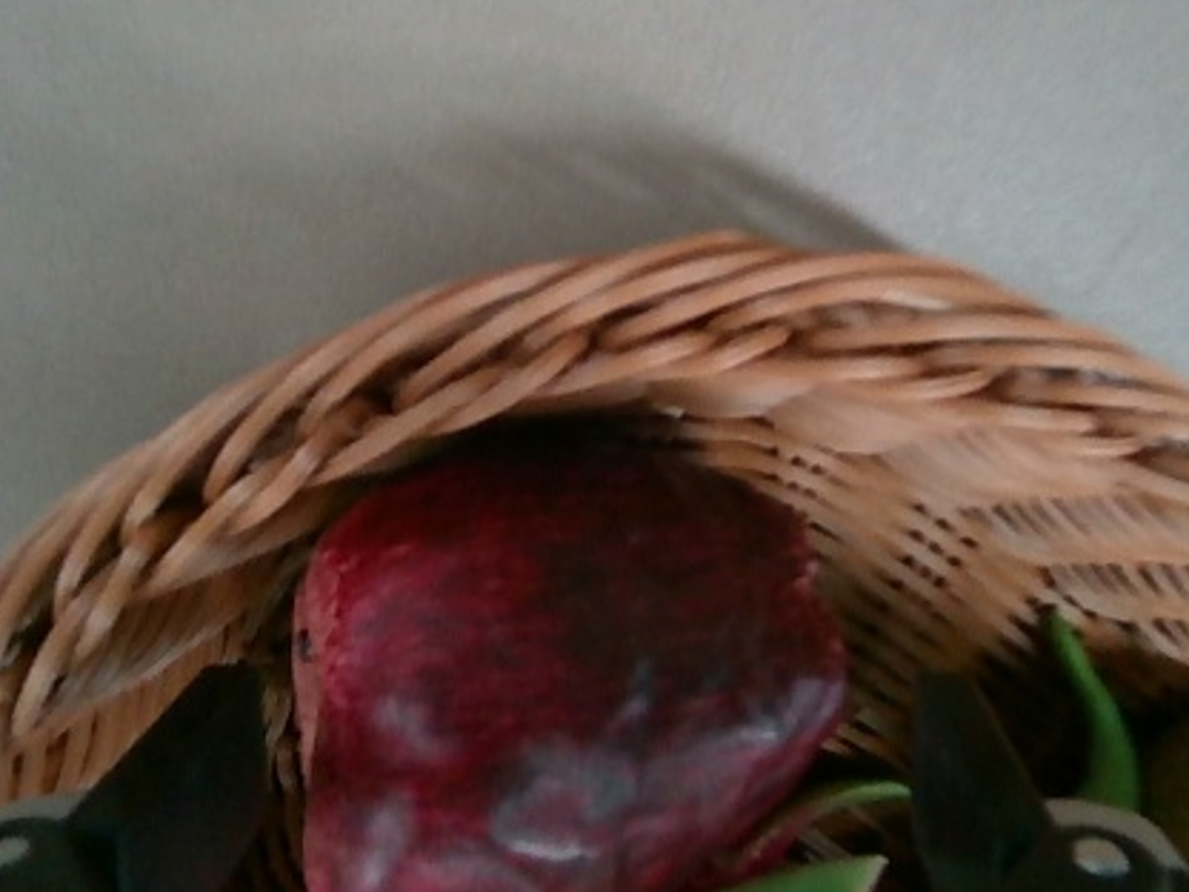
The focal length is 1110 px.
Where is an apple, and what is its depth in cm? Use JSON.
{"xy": [553, 704], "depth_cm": 13.7}
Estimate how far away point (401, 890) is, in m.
0.13
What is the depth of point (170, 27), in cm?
17.6
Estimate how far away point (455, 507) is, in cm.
14.8
